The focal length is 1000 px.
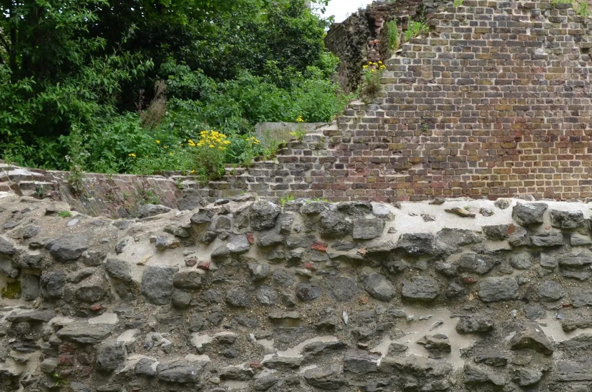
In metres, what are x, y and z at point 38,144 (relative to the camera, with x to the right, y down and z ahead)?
(-4.40, -0.90, 18.29)

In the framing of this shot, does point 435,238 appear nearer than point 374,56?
Yes

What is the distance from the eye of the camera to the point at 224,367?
649 cm

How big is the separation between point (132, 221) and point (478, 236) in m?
2.51

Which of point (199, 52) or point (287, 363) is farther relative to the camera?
point (199, 52)

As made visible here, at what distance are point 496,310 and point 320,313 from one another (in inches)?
44.9

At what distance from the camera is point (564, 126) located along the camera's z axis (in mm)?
12686

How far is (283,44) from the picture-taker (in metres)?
27.0

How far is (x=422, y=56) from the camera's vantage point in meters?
12.5

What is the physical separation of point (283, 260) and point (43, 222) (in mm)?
2104

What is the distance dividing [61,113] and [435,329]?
503 inches

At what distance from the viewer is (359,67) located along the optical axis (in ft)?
61.9

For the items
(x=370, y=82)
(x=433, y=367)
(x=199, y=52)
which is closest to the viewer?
(x=433, y=367)

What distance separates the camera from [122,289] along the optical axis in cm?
692

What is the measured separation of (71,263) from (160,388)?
119cm

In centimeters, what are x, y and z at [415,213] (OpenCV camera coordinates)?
(80, 12, 664)

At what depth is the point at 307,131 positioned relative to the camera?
1352 centimetres

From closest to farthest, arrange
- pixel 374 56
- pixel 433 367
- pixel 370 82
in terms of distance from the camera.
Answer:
pixel 433 367, pixel 370 82, pixel 374 56

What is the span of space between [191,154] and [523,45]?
5242 millimetres

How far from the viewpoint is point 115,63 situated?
20374mm

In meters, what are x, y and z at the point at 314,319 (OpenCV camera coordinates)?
(0.12, 0.79, 6.50)

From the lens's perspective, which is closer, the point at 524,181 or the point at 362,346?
the point at 362,346

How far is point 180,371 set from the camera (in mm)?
6490
